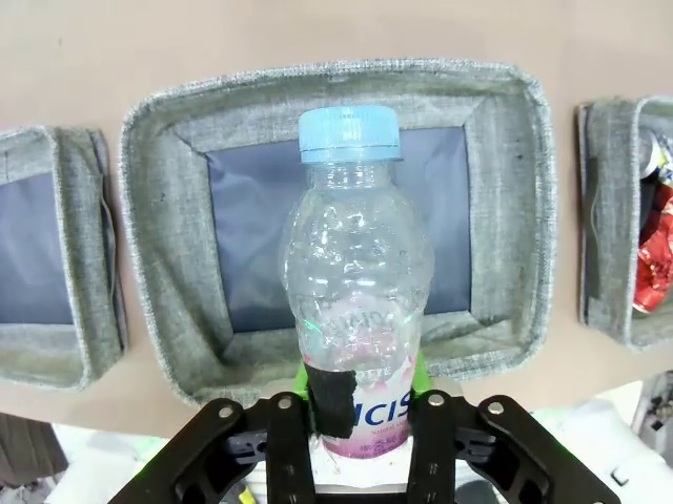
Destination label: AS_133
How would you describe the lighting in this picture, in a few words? Bright and fairly even
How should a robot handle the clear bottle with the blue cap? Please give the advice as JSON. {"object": "clear plastic bottle", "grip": "gentle but firm", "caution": "thin plastic can crumple if squeezed too hard"}
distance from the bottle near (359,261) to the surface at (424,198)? About 22.1 centimetres
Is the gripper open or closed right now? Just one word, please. Closed
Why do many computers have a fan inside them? A fan moves air over hot parts so they don't overheat.
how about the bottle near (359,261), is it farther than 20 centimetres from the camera No
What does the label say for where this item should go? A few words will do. AS_133
